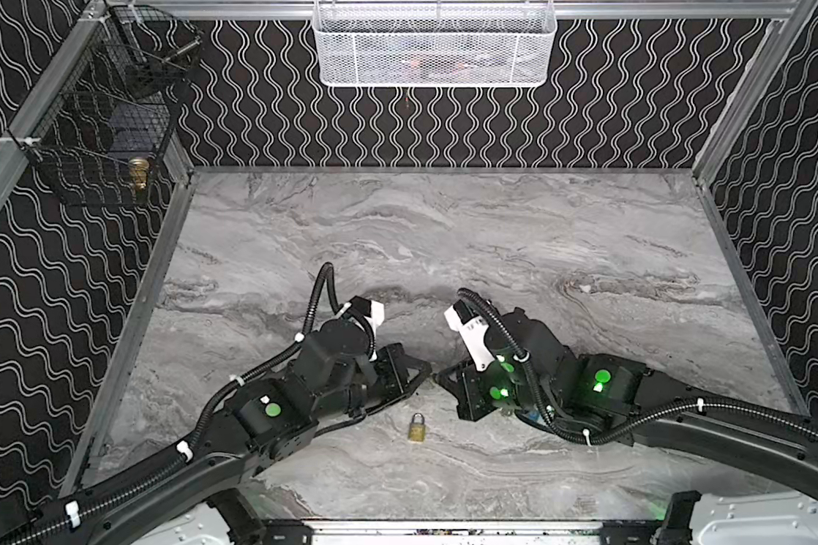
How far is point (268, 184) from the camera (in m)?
1.203
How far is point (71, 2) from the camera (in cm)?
87.8
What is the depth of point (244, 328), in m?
0.978
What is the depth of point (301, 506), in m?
0.799
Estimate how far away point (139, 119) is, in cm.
92.1
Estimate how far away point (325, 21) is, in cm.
94.1
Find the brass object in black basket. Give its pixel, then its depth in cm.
(138, 164), 82.4 cm
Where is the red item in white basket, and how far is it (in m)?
(417, 61), 0.973 m
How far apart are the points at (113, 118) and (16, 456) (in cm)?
52.8
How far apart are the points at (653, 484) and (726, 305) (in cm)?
37.7
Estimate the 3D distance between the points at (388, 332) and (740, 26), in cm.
84.4
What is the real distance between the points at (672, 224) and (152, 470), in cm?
103.4
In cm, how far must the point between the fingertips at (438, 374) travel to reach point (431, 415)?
15.2
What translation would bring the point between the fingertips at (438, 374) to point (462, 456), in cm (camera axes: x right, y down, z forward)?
4.1, 14.9, 8.0
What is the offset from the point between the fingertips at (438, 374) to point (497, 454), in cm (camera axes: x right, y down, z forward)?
9.5, 14.7, 8.3
